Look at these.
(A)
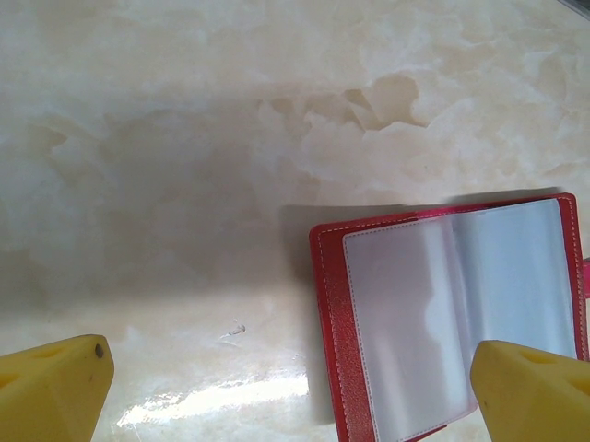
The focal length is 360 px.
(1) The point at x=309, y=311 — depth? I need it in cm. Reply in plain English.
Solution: That's 16.7 cm.
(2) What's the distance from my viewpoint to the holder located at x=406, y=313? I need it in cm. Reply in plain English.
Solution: Around 17.2 cm.
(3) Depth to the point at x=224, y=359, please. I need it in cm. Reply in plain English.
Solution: The point at x=224, y=359 sits about 15.8 cm away.
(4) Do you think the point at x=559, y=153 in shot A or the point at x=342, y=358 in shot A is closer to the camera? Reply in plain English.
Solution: The nearer one is the point at x=342, y=358 in shot A.
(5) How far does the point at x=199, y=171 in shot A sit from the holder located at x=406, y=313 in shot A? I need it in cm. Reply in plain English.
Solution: Roughly 11.5 cm.
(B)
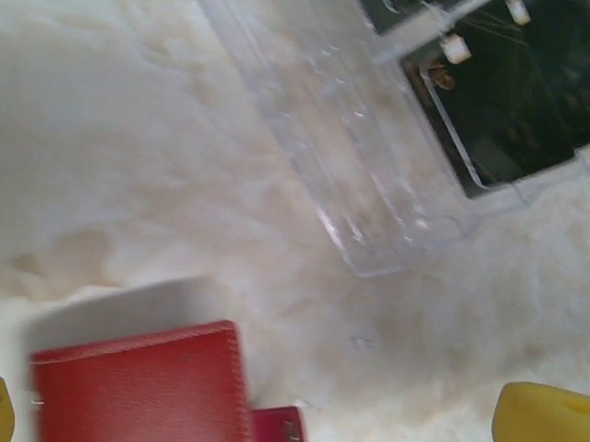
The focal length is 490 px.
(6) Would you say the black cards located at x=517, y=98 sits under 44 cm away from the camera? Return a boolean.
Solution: true
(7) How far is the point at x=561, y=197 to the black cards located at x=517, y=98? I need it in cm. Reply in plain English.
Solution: Around 22.9 cm, point to point.
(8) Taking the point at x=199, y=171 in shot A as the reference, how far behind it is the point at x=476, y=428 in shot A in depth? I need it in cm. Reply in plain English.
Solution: The point at x=476, y=428 in shot A sits 3.3 cm further back.
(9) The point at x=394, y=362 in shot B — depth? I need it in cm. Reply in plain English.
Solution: Approximately 28.5 cm.
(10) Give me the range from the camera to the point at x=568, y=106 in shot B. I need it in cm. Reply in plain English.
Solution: I'd estimate 24.2 cm.
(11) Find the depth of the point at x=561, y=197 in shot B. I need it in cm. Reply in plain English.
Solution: 43.7 cm or so.
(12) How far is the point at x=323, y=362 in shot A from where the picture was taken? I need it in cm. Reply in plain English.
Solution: It's about 16.9 cm away.
